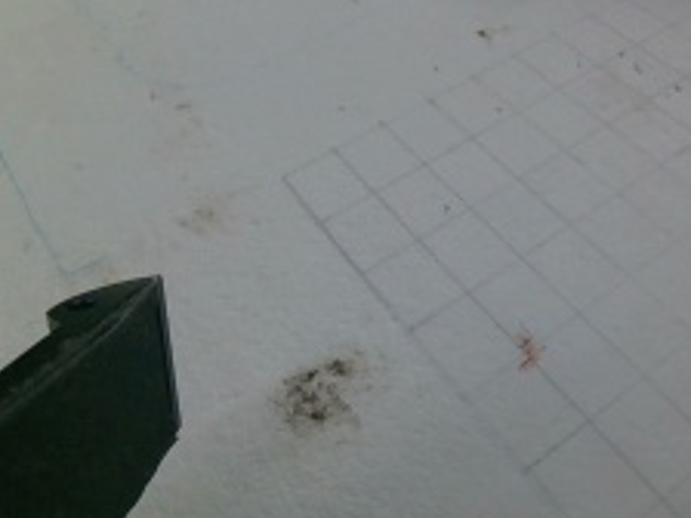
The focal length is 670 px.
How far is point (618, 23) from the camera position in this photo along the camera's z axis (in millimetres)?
244

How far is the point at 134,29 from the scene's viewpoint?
0.914ft

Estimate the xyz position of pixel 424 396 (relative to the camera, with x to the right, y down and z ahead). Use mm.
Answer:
(20, 34, 164)

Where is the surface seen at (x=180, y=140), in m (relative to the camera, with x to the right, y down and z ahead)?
(-0.055, -0.040, 0.234)

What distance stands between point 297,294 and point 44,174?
0.102 meters

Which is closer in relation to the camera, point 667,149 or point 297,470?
point 297,470

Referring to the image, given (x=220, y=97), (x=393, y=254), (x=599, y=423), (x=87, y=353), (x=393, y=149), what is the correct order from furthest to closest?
(x=220, y=97) → (x=393, y=149) → (x=393, y=254) → (x=599, y=423) → (x=87, y=353)

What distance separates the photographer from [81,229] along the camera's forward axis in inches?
8.40

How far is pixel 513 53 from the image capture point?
24.1cm

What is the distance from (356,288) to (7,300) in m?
0.099

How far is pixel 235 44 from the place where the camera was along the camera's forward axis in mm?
264

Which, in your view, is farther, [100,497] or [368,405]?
[368,405]

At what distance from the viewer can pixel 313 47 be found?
0.842 feet

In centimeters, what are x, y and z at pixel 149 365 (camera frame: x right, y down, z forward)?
(-2.6, 1.4, 9.2)

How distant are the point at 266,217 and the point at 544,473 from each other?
4.33 inches

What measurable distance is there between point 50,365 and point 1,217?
168 millimetres

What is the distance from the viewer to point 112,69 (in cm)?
26.3

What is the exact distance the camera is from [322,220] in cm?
20.4

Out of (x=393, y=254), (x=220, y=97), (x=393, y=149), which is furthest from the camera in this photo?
(x=220, y=97)

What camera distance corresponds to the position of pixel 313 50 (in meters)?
0.256

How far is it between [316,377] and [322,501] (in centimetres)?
3.2

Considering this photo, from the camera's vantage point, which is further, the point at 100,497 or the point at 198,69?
the point at 198,69

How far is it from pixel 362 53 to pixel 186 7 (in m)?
0.083
